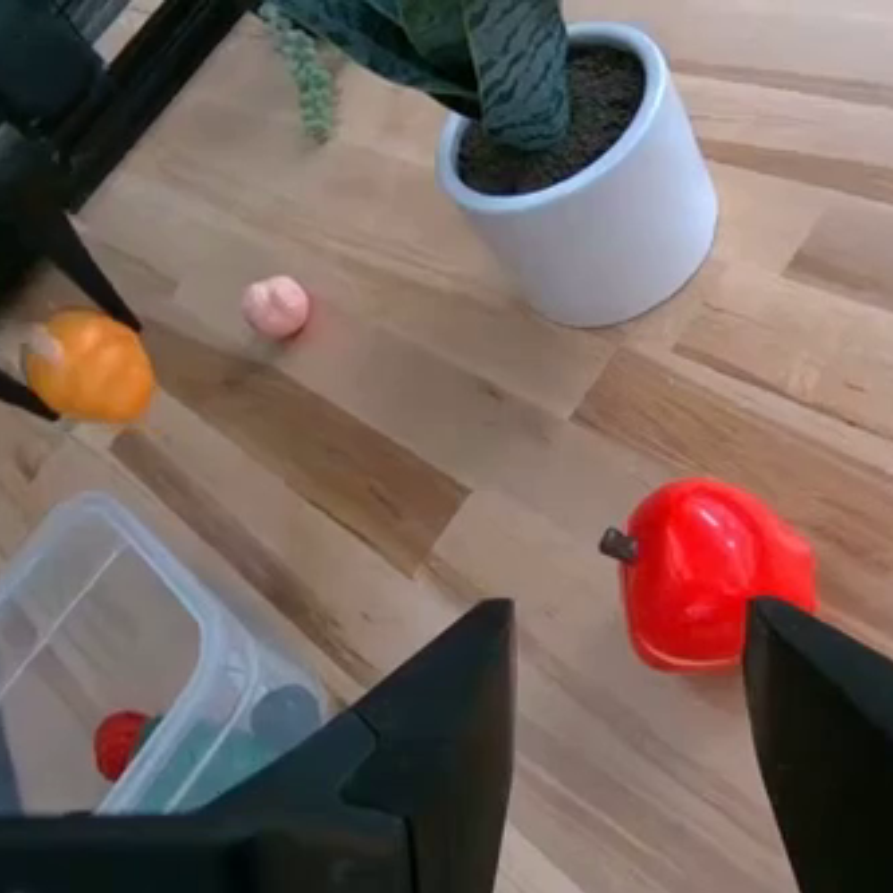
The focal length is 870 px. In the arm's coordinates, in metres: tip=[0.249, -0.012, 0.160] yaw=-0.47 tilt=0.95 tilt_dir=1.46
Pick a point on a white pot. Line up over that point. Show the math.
White pot: at (604, 240)
Where the gripper would land: (871, 820)
Gap right in the picture ≈ -0.053 m
Gap up in the picture ≈ 0.200 m
Picture right, in the arm's axes = (cos(yaw), sin(yaw)) = (cos(-0.47), sin(-0.47)) = (0.892, -0.453)
Picture up, in the arm's axes = (-sin(yaw), cos(yaw)) = (0.453, 0.892)
Move = gap right * picture right + gap up * picture up = -0.053 * (0.892, -0.453) + 0.200 * (0.453, 0.892) = (0.043, 0.202) m
Goal = tip + move = (0.249, -0.012) + (0.043, 0.202) = (0.292, 0.190) m
Length of the move = sqrt(0.043^2 + 0.202^2) = 0.207 m
Lined up before moving (within 0.02 m)? 0.207 >= 0.02, so no
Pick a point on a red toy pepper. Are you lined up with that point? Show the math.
Red toy pepper: at (706, 551)
Where the gripper would land: (871, 820)
Gap right in the picture ≈ -0.025 m
Gap up in the picture ≈ 0.068 m
Picture right, in the arm's axes = (cos(yaw), sin(yaw)) = (cos(-0.47), sin(-0.47)) = (0.892, -0.453)
Picture up, in the arm's axes = (-sin(yaw), cos(yaw)) = (0.453, 0.892)
Move = gap right * picture right + gap up * picture up = -0.025 * (0.892, -0.453) + 0.068 * (0.453, 0.892) = (0.009, 0.072) m
Goal = tip + move = (0.249, -0.012) + (0.009, 0.072) = (0.258, 0.060) m
Length of the move = sqrt(0.009^2 + 0.072^2) = 0.073 m
Lined up (within 0.02 m)? 0.073 >= 0.02, so no
